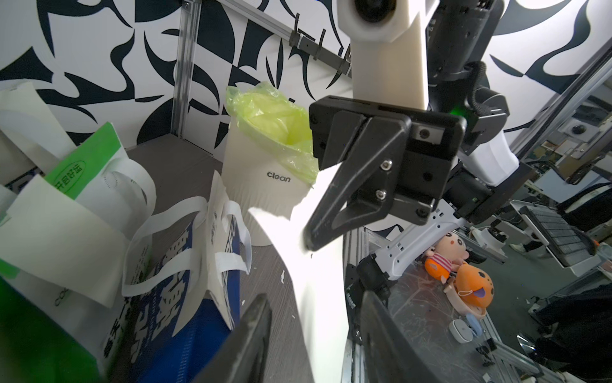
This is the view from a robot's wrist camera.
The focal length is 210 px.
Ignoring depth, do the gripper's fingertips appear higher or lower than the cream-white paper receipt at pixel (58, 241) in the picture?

Lower

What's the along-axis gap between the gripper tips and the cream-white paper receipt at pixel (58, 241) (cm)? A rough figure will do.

9 centimeters

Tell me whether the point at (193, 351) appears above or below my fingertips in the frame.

Below

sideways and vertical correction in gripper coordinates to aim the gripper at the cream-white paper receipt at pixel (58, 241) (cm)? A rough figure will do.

Left by 23 centimeters, then down by 4 centimeters

